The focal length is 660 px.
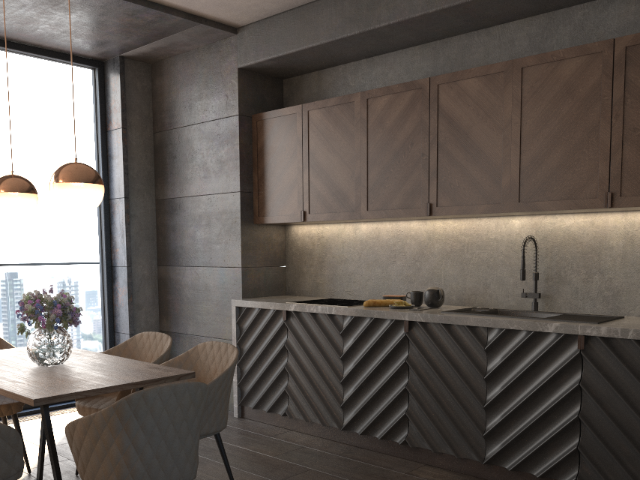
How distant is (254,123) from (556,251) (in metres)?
2.60

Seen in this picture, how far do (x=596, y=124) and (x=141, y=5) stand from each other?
3.09m

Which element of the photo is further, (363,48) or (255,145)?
(255,145)

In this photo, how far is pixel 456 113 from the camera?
4.16 m

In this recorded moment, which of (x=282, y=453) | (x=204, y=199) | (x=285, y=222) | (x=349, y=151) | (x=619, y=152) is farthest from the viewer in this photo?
(x=204, y=199)

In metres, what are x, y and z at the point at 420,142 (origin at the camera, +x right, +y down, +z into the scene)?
(0.64, -0.62, 4.34)

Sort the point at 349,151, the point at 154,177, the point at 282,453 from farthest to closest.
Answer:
the point at 154,177
the point at 349,151
the point at 282,453

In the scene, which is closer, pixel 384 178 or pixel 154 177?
pixel 384 178

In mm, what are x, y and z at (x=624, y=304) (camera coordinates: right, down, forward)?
(1753, 367, 3759)

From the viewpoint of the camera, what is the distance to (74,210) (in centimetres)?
308

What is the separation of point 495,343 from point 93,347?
381 centimetres

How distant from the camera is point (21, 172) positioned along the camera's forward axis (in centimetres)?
556

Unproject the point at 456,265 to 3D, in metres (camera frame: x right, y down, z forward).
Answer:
(0.94, 0.18, 4.53)

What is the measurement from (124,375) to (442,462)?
6.62 ft

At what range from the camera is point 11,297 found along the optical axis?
5.45 m

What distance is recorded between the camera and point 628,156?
3448 millimetres

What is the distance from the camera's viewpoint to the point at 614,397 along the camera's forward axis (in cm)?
324

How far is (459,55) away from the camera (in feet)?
14.9

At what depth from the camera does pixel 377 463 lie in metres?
4.03

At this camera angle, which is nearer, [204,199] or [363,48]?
[363,48]

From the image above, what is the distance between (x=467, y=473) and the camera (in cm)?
381

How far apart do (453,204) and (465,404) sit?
48.7 inches

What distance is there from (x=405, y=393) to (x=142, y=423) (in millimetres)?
2073
